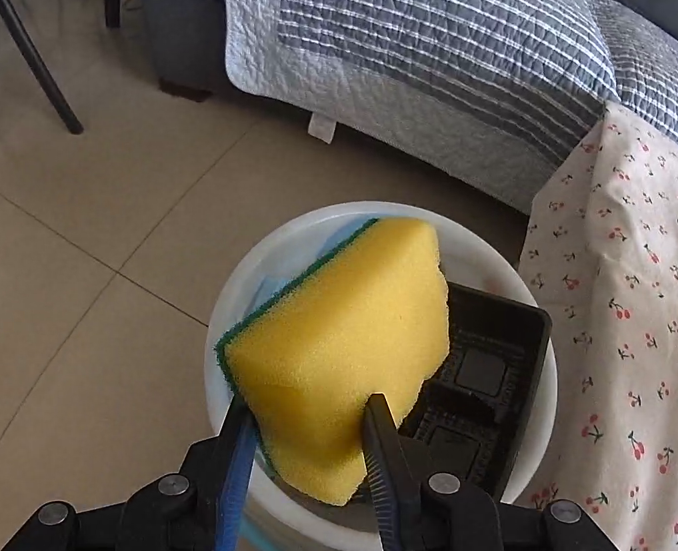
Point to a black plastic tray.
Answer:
[483, 378]

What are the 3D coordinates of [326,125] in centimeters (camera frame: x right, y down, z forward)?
(-1.8, -24.4, 63.6)

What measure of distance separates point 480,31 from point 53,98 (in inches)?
29.69

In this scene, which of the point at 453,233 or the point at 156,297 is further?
the point at 156,297

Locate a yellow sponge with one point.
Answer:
(337,346)

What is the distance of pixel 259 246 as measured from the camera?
8.39 inches

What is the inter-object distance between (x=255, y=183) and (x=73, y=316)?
14.01 inches

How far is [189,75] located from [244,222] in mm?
353

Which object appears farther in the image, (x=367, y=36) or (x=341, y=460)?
(x=367, y=36)

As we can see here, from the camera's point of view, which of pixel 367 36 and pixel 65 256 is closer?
pixel 367 36

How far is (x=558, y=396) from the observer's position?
9.33 inches

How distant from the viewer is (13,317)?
0.479 m

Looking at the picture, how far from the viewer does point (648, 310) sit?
0.223 metres

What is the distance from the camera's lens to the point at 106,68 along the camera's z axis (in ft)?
2.713

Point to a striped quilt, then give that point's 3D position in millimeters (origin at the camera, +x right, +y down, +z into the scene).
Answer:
(424, 19), at (109, -316, 428)

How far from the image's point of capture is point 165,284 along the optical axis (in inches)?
21.38

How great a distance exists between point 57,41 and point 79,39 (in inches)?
3.81

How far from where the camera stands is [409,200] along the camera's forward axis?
667 mm

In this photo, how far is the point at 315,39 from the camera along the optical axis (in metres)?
0.510

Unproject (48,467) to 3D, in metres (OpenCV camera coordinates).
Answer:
(-0.372, 0.242, 0.386)

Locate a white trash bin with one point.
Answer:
(534, 452)
